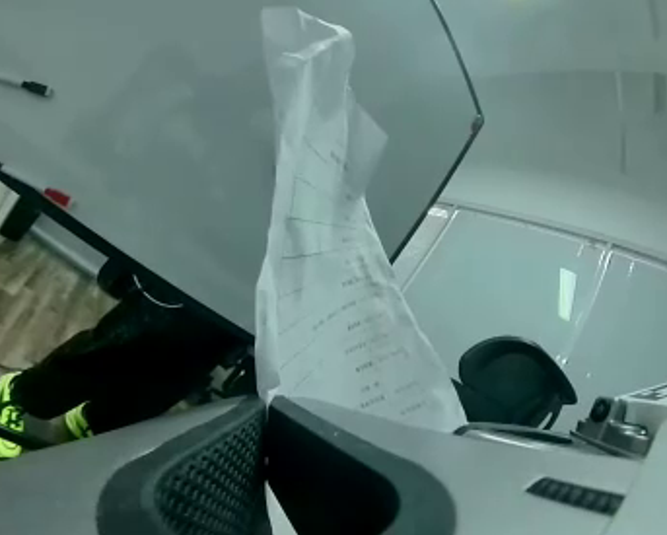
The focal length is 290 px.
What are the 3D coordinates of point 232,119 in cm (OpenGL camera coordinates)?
(-15.4, 24.0, -42.0)

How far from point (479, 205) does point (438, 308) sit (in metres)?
0.983

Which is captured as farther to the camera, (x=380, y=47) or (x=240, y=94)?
(x=380, y=47)

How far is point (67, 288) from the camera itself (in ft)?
5.276

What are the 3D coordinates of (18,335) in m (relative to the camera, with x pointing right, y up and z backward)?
(-1.514, -0.367, -0.913)

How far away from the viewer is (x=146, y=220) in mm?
394

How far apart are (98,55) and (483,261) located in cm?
251.9

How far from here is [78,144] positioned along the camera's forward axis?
0.293 metres

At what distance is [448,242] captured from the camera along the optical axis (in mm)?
2544

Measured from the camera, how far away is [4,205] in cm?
120.9

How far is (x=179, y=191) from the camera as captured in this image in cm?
41.0

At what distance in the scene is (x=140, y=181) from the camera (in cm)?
36.9

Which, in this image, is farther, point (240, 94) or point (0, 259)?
point (0, 259)

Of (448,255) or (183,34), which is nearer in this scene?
(183,34)

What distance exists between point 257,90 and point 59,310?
1955 mm

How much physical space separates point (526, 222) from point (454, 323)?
967mm

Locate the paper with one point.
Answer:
(325, 249)

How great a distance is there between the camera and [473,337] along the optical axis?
2068 millimetres
